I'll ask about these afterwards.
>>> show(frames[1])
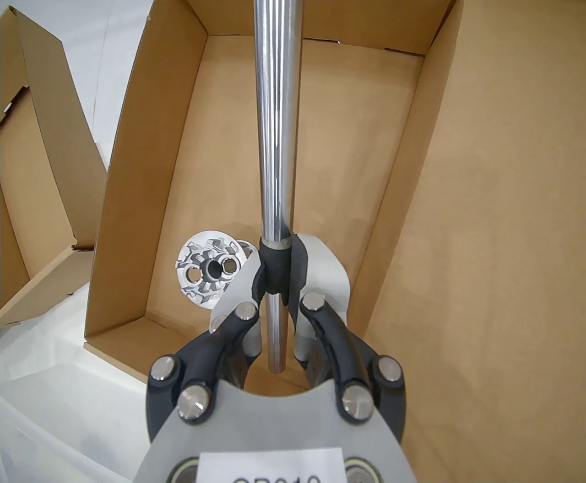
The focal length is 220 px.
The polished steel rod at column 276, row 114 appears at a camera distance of 3 inches.
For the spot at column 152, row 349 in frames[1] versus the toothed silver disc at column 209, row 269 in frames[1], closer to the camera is the toothed silver disc at column 209, row 269 in frames[1].
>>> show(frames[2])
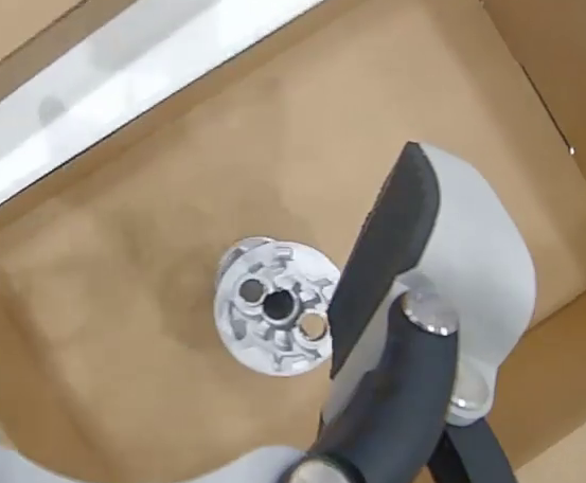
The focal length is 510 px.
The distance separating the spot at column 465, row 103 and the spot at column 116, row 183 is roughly 8 inches.
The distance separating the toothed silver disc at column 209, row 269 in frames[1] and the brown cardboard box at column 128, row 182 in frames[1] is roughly 4 inches.
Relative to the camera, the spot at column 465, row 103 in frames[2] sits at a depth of 11 inches.
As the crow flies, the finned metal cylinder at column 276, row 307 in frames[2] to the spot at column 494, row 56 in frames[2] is 7 inches.
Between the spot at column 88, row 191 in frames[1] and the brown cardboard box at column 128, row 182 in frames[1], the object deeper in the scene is the spot at column 88, row 191 in frames[1].
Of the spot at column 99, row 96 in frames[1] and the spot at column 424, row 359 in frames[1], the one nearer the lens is the spot at column 424, row 359 in frames[1].
